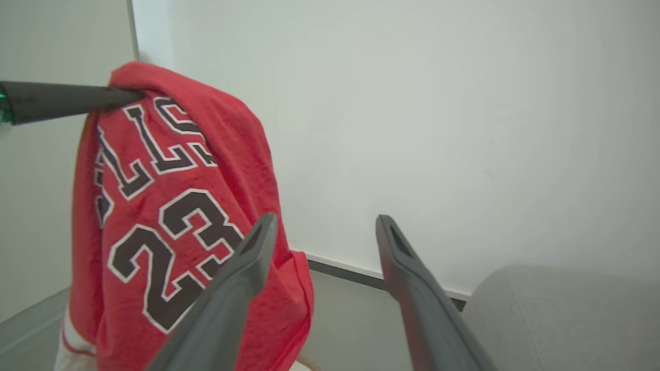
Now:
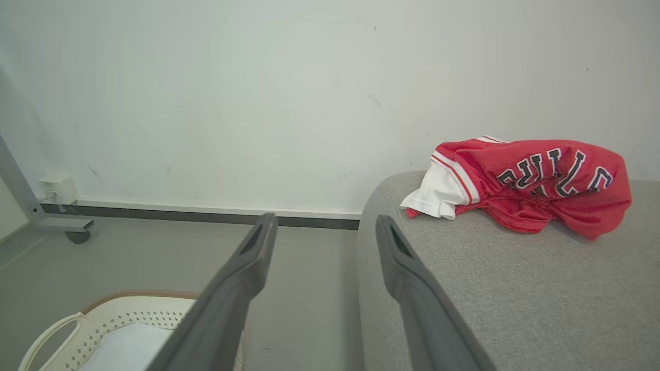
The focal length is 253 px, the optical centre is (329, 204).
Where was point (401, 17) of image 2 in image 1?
[526, 93]
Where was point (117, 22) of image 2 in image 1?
[260, 95]
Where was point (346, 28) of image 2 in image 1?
[463, 103]
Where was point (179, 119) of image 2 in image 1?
[292, 174]
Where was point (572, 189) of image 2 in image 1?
out of view
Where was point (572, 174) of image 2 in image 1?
out of view
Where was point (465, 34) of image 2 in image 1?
[603, 110]
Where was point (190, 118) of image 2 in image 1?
[302, 174]
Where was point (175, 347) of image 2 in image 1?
on the gripper
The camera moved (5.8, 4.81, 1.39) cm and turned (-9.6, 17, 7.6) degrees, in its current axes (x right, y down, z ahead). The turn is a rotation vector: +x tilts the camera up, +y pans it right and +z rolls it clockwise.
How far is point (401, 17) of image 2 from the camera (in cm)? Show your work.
In image 1: (526, 93)
Lens distortion: small
Without the rotation = (526, 93) rotated by (9.6, -17, -7.6) degrees = (421, 42)
Parallax in y = 42 - 17 = 25 px
Pixels from centre = 42 - 204 = -162 px
Depth = (focal length × move down - pixels from centre × move ahead) / parallax = (253 × 4.81 - (-162) × 1.39) / 25 = (1216.93 - (-225.18)) / 25 = 1442.11 / 25 = 57.7 cm
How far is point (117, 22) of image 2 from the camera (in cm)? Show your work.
In image 1: (260, 95)
Lens distortion: too large to triangulate
Depth ≈ 59.4 cm
